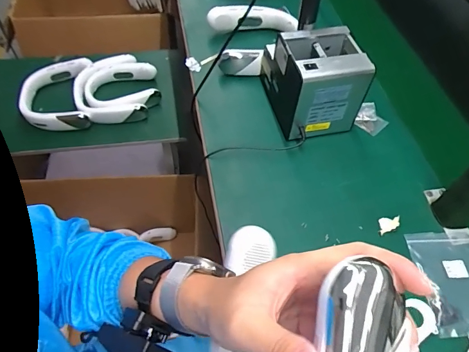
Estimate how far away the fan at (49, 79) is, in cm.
101.6
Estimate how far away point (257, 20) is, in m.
0.81
